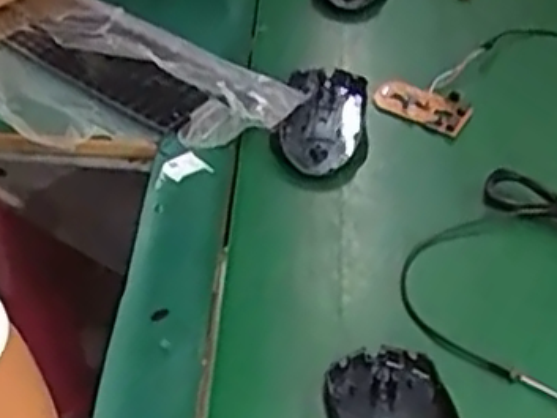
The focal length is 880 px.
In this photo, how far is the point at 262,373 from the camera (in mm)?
484

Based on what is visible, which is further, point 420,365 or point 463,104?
point 463,104

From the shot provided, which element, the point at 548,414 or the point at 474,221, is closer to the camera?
the point at 548,414

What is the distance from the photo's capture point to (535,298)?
1.754 ft

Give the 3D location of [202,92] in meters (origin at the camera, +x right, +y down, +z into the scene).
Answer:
(-0.053, -0.081, 0.618)

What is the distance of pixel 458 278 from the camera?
21.52 inches

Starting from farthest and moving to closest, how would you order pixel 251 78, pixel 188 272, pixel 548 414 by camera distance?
pixel 251 78
pixel 188 272
pixel 548 414

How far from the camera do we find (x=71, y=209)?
0.666 metres

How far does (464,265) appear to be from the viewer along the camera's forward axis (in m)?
0.550

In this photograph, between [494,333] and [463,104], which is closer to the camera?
[494,333]

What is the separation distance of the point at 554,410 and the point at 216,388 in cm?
18.1

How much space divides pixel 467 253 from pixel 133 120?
0.246 m

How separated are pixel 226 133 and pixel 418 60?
323 millimetres

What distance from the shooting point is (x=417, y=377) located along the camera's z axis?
46.8cm

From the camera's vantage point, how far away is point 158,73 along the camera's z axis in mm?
638

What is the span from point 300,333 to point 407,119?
218mm

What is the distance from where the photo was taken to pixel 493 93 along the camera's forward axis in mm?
718

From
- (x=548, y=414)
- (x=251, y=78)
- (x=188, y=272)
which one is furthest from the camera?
(x=251, y=78)

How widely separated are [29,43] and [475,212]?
36.0 cm

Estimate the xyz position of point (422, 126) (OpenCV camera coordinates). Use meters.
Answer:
(0.104, -0.059, 0.637)

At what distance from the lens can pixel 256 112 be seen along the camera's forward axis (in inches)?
23.64

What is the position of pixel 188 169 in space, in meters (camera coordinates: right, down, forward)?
(-0.060, -0.026, 0.585)

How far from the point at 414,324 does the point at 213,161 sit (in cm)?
17.9
